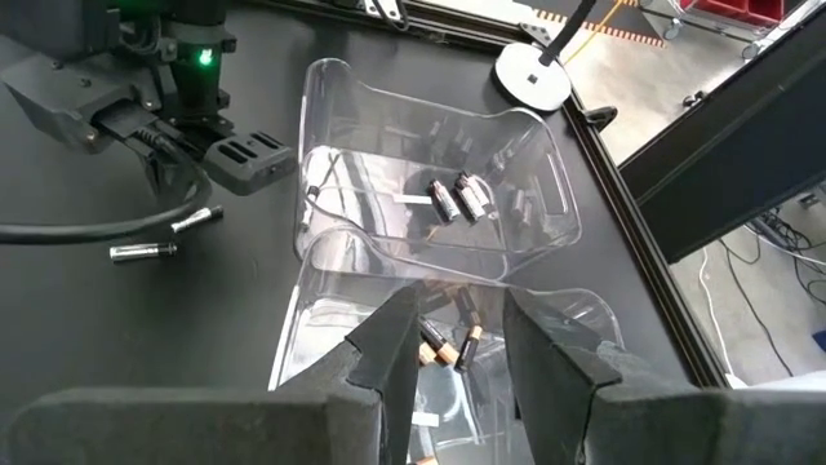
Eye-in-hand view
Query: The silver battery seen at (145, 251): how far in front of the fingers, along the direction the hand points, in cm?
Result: 21.3
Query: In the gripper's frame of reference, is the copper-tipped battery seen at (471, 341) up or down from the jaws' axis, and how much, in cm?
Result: 16.5 down
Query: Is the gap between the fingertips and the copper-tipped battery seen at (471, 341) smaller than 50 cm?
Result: Yes
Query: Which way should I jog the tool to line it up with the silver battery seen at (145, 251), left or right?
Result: left
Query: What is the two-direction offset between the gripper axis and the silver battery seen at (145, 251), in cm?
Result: 23.6 left; 7.5 down
